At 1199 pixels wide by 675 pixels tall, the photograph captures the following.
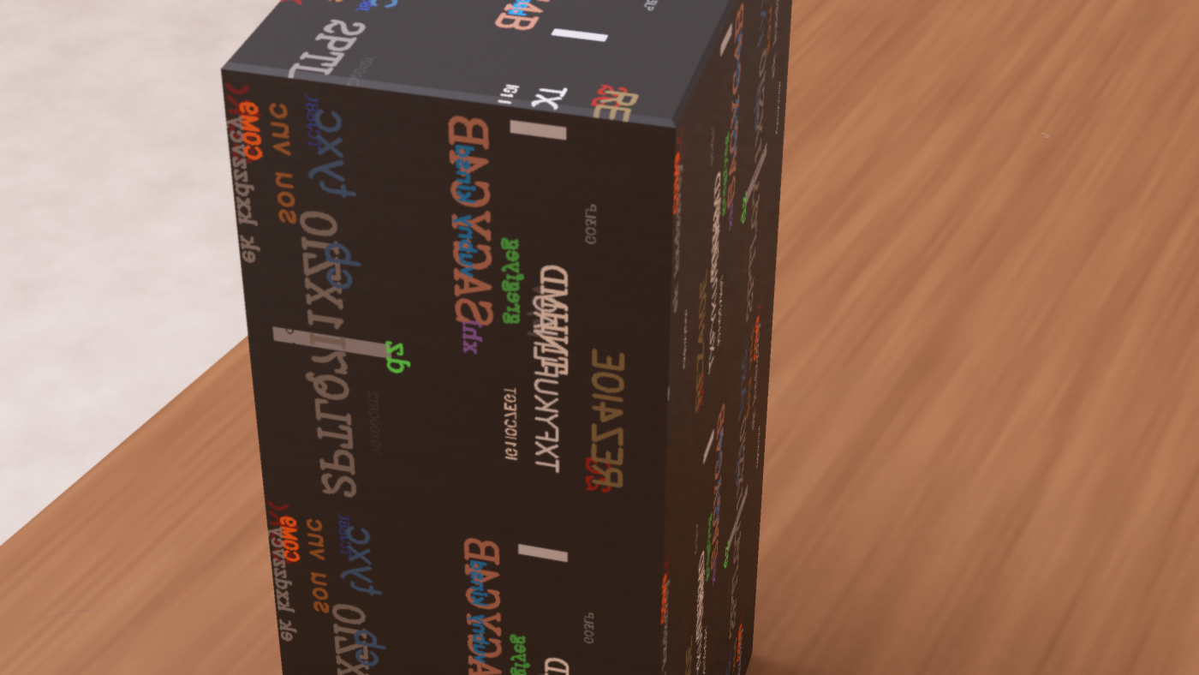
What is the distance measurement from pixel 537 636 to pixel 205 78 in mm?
1898

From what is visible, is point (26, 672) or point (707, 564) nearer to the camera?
point (707, 564)

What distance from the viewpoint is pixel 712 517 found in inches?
14.87

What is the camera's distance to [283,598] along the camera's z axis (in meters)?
0.36

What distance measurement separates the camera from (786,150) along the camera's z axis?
0.65m

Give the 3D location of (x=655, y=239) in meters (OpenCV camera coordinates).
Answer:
(0.008, -0.014, 0.302)

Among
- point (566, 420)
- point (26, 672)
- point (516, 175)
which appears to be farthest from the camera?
point (26, 672)

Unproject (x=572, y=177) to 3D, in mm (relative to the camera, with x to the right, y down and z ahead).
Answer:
(-4, -22, 300)

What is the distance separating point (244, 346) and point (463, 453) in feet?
0.79

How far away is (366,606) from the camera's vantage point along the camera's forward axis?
355 mm

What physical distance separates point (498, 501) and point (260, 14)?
6.663ft

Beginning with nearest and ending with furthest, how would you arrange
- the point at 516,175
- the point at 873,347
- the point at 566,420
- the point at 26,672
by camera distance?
1. the point at 516,175
2. the point at 566,420
3. the point at 26,672
4. the point at 873,347

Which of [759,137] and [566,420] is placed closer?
[566,420]

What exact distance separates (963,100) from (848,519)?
0.699 ft

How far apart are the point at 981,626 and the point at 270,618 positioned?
0.509 ft

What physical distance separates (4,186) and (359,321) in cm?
176.1

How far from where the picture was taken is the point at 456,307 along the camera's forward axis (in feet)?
1.04

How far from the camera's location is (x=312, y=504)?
0.35 metres

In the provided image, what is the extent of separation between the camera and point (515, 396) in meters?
0.32

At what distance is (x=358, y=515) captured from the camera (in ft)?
1.13

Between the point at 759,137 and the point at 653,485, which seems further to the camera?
the point at 759,137

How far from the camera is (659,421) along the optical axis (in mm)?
319

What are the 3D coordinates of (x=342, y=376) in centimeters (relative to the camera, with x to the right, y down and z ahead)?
(-3.9, 0.6, 32.9)
